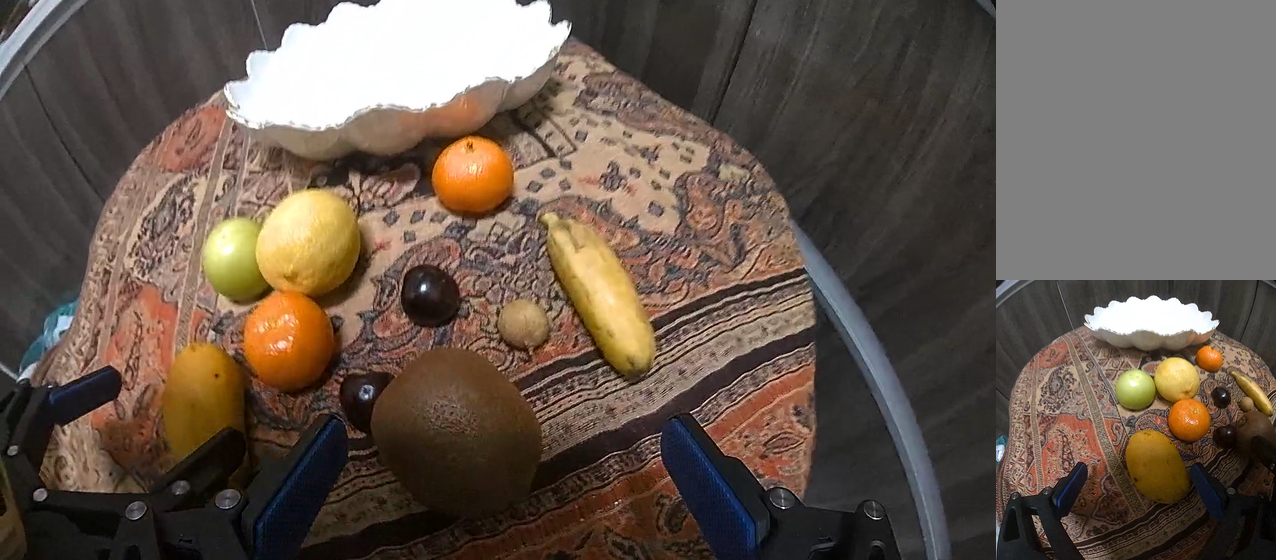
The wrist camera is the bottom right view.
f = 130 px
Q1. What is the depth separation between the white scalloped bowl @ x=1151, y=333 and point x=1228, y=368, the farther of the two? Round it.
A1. 2in

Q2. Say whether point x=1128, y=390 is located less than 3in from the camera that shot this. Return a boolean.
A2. False

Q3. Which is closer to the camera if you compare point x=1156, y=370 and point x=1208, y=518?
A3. Point x=1208, y=518

